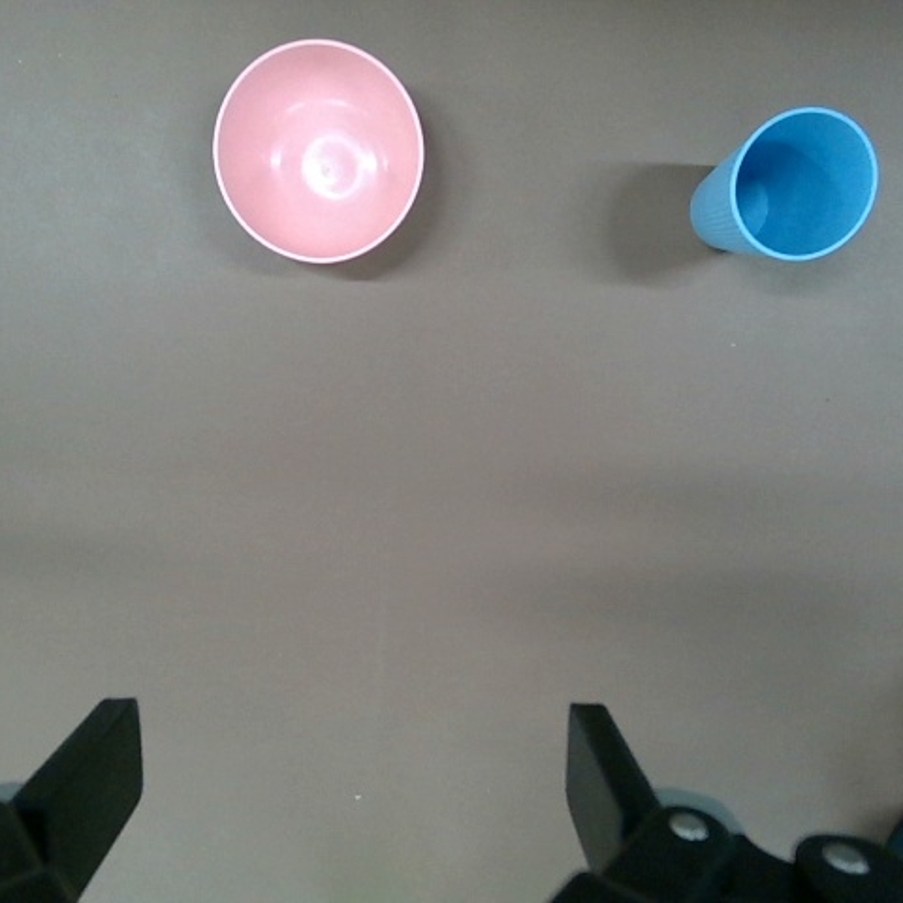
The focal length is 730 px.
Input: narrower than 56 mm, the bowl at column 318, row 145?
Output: No.
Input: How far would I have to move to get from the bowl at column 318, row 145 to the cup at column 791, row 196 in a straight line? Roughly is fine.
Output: Roughly 320 mm.
